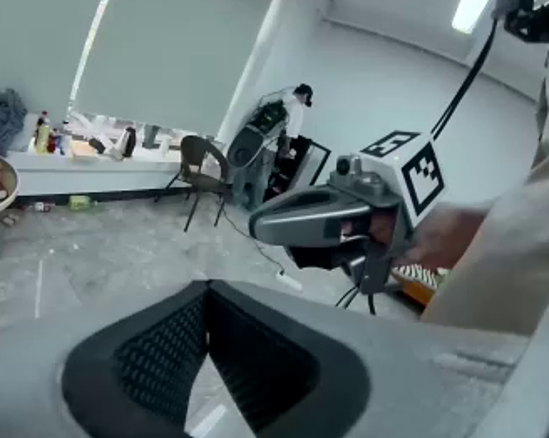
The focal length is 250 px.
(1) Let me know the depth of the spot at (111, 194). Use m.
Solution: around 1.712 metres
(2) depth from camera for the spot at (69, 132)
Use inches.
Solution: around 46.4 inches
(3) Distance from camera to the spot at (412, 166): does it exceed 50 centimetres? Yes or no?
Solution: no
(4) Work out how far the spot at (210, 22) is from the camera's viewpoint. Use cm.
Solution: around 173.7 centimetres
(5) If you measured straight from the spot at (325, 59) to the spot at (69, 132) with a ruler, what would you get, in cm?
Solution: around 348.8 centimetres
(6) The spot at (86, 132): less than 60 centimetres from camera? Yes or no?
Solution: no
